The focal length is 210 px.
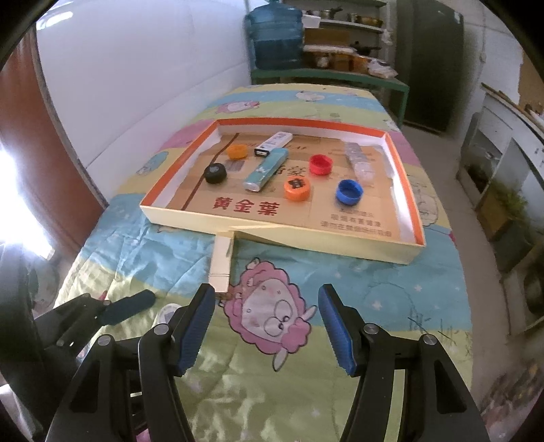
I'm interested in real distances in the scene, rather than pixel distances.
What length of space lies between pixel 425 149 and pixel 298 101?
147.7 cm

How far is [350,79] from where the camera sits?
2.466 ft

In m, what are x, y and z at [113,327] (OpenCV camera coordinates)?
(-0.158, 0.097, 0.153)

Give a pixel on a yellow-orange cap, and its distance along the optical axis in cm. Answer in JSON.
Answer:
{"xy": [237, 151], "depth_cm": 27.8}

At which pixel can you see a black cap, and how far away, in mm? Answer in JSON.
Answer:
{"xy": [215, 173], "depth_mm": 254}

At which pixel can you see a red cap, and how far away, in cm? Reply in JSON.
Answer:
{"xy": [320, 164], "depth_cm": 25.9}

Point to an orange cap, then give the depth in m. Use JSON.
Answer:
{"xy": [297, 188], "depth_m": 0.224}

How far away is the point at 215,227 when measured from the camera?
19.9 cm

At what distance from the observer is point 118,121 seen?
0.833 ft

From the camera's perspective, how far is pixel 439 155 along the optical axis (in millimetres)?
1201

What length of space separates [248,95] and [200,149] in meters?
0.371

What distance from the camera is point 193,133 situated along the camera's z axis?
38.7 cm

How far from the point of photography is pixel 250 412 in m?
0.111

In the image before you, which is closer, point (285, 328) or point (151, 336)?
point (151, 336)

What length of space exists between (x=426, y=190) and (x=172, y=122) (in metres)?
0.514

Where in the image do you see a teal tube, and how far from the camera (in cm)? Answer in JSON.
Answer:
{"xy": [266, 169], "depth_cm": 24.6}

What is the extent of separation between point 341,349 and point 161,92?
51.0 cm

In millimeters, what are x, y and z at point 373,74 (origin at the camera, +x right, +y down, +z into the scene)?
(525, -792, 732)

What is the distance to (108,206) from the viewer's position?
0.884 feet

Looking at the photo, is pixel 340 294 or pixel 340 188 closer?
pixel 340 294

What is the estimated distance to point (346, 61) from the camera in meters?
0.739

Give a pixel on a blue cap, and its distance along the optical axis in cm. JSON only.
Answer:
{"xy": [349, 191], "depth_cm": 22.4}

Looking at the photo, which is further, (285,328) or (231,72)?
(231,72)
